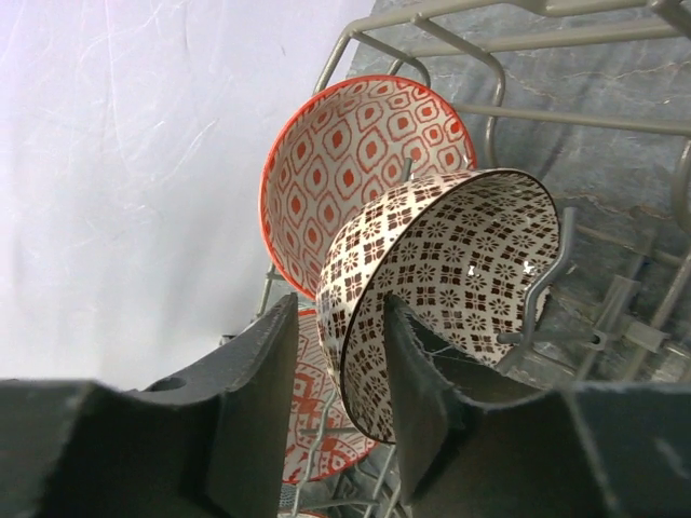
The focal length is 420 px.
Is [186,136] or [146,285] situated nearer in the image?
[186,136]

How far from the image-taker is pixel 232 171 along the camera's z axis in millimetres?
523

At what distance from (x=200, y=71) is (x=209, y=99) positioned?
31 mm

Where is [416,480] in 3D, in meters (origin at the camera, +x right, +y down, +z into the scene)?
(0.015, 0.045, 0.086)

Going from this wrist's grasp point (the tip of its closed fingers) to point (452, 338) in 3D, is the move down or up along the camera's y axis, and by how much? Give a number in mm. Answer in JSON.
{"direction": "down", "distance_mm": 22}

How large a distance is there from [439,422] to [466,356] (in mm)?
29

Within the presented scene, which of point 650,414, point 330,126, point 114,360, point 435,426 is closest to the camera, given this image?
point 650,414

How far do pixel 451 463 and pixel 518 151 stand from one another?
0.656ft

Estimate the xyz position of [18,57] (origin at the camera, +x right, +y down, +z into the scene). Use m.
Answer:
(-0.298, -0.185, 0.381)

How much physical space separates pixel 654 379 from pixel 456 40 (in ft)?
0.50

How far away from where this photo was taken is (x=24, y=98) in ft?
1.32

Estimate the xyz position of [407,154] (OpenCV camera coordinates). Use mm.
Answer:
(36, -62, 246)

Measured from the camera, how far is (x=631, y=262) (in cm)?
16.9

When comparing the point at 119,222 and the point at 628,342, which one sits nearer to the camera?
the point at 628,342

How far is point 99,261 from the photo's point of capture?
53.6cm

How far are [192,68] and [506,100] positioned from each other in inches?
13.38

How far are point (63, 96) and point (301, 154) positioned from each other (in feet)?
1.10

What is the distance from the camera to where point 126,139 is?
1.503ft

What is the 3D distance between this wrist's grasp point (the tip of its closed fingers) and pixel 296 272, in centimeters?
6.6

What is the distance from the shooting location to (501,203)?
176 mm

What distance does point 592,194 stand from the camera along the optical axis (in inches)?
7.35

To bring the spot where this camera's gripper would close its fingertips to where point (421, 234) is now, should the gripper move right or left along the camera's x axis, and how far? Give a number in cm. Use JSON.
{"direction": "right", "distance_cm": 3.8}

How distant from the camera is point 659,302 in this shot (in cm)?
15.8

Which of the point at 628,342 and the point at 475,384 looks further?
the point at 628,342

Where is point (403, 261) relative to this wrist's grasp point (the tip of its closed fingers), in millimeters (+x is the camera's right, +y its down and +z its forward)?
(30, -16, 57)

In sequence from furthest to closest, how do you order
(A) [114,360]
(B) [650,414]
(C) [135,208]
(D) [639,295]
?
(A) [114,360], (C) [135,208], (D) [639,295], (B) [650,414]

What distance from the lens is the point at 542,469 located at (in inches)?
1.59
